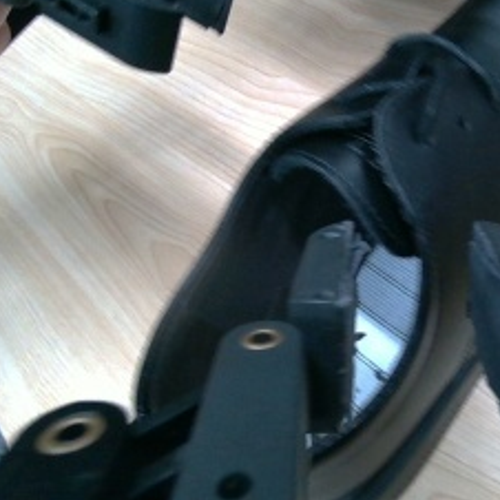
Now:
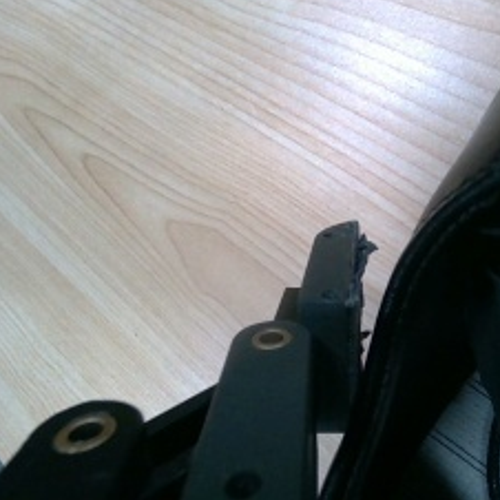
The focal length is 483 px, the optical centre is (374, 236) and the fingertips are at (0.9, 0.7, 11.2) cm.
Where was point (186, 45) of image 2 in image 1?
[188, 134]
